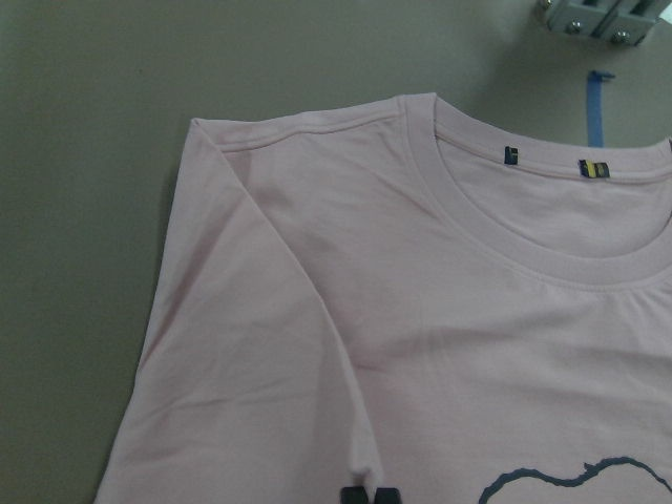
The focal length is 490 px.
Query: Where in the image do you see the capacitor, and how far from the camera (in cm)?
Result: Not found
